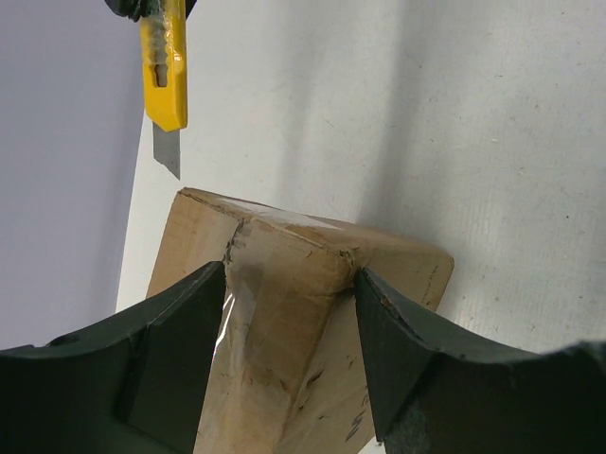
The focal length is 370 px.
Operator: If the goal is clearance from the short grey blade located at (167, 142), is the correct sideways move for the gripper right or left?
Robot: Right.
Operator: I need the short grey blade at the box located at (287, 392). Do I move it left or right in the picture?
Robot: Right.
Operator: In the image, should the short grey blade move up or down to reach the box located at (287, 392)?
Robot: Down.
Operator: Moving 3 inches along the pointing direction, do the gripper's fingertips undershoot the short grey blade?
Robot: No.
